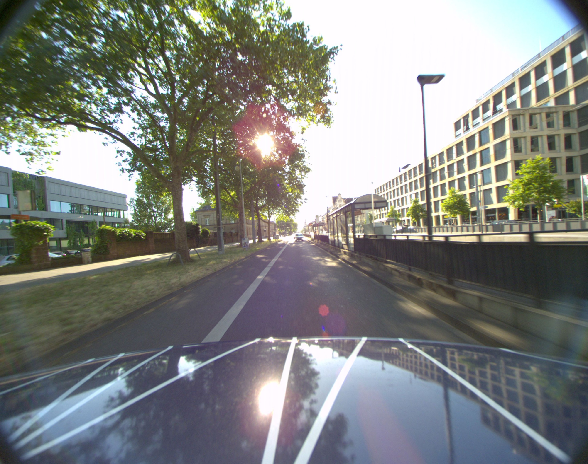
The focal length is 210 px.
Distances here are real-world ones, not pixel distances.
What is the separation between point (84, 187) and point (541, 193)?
8284 centimetres

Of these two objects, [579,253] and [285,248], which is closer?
[579,253]

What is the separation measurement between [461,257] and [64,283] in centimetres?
1333

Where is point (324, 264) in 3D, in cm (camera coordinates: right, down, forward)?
(148, 151, 1050)

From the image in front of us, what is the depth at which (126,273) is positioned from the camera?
32.9 feet

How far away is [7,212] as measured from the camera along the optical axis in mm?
35632

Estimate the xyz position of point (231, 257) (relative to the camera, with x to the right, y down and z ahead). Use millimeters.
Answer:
(-4466, 1597, 14570)

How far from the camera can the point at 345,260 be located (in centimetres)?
1054

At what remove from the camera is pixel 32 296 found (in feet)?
21.4

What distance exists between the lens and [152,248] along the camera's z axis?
71.2 ft

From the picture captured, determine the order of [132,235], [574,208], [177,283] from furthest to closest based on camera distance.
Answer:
1. [574,208]
2. [132,235]
3. [177,283]

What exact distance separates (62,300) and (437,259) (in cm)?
960

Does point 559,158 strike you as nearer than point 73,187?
Yes

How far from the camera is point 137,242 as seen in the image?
65.3 ft

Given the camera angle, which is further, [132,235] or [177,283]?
[132,235]

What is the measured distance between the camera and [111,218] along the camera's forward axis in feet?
183

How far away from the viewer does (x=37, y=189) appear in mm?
40225

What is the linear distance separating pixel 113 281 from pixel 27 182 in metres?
54.2

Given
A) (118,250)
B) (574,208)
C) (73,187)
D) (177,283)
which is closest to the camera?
(177,283)

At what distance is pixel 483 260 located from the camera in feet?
10.5

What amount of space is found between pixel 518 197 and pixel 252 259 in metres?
32.9

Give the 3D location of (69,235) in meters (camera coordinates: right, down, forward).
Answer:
(-49.21, 0.16, 45.06)

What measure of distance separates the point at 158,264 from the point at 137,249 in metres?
10.4
